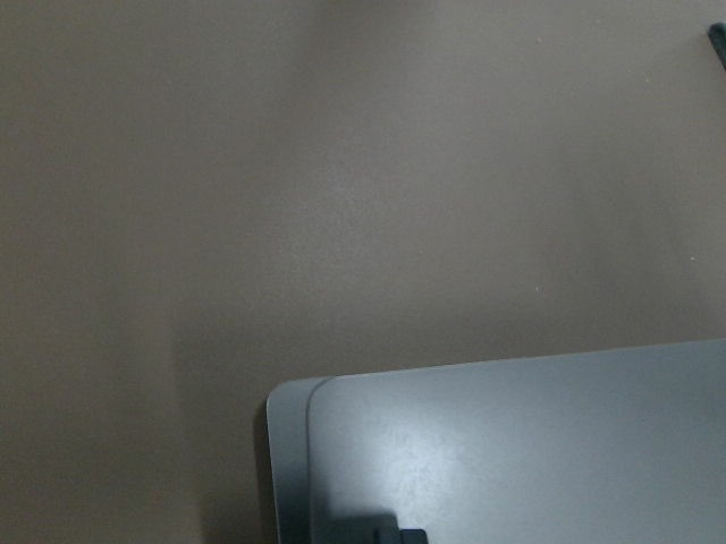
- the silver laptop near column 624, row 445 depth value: 25.5 cm
